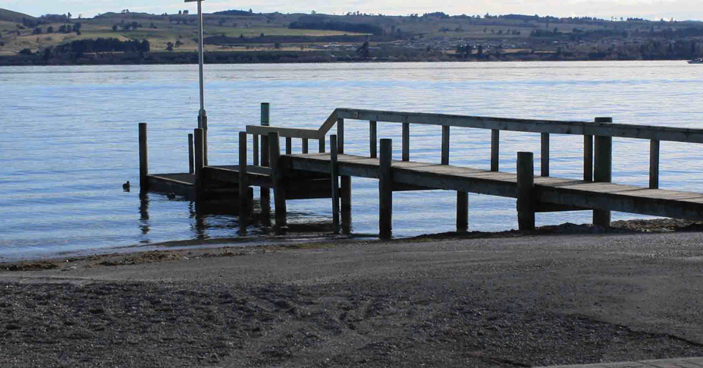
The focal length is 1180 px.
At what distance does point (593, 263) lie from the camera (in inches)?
427

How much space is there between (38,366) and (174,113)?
61.3 m

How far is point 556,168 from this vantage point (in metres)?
33.3

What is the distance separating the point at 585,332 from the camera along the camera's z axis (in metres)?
8.03

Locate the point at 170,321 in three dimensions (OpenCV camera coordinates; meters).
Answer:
(-1.33, 1.01, 8.72)

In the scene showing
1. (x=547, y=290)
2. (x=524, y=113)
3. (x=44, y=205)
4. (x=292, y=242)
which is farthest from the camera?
(x=524, y=113)

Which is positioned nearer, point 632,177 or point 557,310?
point 557,310

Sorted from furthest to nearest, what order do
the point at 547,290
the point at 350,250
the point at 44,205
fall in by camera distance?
the point at 44,205 → the point at 350,250 → the point at 547,290

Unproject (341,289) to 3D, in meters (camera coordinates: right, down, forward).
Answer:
(-0.08, 0.88, 9.85)

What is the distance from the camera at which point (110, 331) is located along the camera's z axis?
8.40 metres

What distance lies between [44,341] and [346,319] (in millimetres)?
2114

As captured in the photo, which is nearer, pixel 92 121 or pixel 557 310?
pixel 557 310

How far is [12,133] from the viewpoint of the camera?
51.7 meters

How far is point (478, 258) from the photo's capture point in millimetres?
11688

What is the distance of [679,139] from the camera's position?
1596 cm

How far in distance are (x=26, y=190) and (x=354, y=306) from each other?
2217 cm

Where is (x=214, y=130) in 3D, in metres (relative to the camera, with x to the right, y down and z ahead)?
(-6.09, -2.39, 52.46)

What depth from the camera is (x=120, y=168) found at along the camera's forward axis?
118 ft

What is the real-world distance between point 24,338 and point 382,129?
145 feet

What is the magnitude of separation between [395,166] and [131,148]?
24.3 metres

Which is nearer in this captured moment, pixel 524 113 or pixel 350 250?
pixel 350 250

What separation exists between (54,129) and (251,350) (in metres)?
48.4

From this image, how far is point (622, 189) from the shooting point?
627 inches
